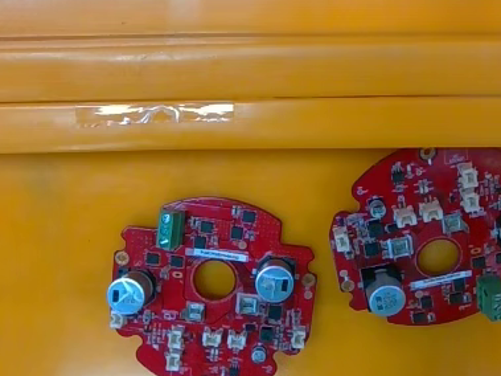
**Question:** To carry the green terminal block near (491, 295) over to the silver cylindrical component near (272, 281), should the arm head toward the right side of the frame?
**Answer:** no

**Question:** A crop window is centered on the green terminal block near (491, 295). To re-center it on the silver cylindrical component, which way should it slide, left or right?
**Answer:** left

